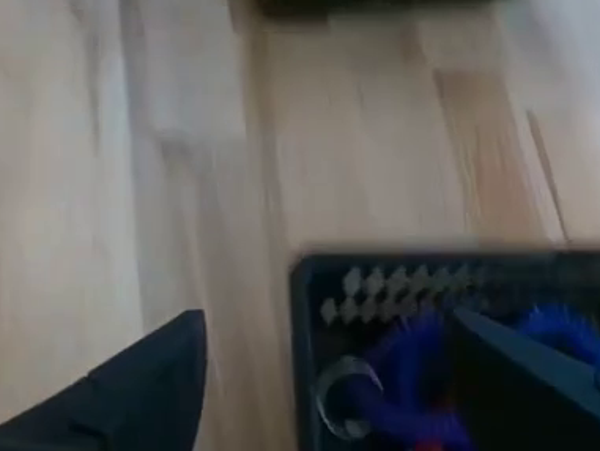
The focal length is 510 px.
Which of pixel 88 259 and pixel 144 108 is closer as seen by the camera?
pixel 88 259

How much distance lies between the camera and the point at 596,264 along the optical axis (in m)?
0.166

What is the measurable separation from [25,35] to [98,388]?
0.582ft

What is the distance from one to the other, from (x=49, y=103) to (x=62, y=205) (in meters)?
0.041

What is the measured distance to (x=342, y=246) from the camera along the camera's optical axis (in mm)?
198

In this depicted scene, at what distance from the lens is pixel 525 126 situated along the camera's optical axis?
0.792 feet

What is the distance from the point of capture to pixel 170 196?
188mm

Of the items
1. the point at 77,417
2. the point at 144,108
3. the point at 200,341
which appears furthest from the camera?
the point at 144,108

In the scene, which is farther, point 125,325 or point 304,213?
point 304,213

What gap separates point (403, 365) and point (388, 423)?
22 mm

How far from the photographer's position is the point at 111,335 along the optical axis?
6.53 inches

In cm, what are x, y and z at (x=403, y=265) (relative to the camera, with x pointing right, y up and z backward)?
(3.1, -1.2, -15.2)

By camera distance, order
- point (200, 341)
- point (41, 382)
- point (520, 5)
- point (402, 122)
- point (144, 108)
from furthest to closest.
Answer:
point (520, 5) > point (402, 122) > point (144, 108) > point (41, 382) > point (200, 341)

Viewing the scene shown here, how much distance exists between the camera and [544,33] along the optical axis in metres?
0.267

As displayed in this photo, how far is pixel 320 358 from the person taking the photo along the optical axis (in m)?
0.179

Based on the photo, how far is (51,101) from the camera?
0.619ft

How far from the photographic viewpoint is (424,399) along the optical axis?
0.177m

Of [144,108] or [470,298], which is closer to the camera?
[470,298]

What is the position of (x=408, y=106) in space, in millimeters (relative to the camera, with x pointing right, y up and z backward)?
(48, 52, -229)

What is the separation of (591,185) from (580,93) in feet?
0.167

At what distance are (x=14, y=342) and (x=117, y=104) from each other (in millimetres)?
93

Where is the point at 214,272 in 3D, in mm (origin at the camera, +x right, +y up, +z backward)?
(-30, -17, -182)

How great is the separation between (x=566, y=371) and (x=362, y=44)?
7.48 inches
